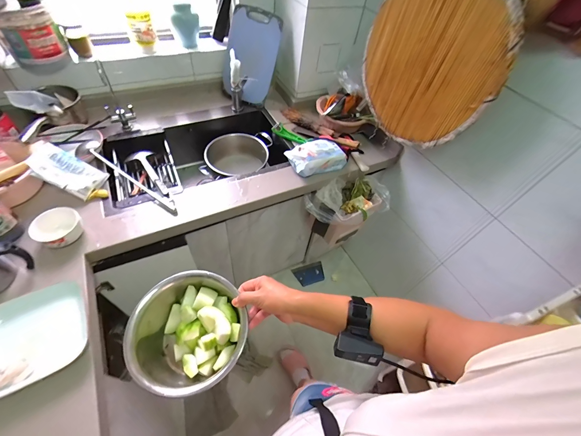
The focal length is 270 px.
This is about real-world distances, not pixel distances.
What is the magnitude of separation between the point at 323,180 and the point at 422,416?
789 mm

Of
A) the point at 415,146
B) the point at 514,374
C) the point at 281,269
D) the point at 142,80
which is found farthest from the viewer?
the point at 281,269

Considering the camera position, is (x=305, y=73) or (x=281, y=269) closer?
(x=305, y=73)

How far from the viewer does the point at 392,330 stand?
0.414m

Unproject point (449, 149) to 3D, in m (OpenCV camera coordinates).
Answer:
(0.503, -0.217, 0.844)

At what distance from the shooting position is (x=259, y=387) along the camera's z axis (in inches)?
47.51

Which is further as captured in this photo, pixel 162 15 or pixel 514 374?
pixel 162 15

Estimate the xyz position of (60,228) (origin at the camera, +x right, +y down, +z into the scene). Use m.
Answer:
(-0.614, 0.029, 0.710)

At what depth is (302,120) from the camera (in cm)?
108.2

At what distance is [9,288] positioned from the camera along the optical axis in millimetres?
632

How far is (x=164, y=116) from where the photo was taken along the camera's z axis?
1313mm

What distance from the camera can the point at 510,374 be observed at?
219 mm

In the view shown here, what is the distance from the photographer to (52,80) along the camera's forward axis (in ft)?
3.148

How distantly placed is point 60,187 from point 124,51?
2.023ft

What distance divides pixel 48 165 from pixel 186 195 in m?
0.369

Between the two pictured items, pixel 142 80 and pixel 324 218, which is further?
pixel 142 80

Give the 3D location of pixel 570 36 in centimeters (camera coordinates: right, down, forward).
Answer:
(56.5, -36.6, 53.7)

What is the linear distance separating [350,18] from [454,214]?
2.899 ft

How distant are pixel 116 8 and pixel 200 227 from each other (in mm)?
834

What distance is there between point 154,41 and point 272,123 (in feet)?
1.753

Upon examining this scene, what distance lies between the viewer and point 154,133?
1.006 meters

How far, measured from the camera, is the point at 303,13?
0.939 m

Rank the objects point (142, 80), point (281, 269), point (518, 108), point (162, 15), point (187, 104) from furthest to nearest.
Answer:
point (281, 269) → point (187, 104) → point (142, 80) → point (162, 15) → point (518, 108)
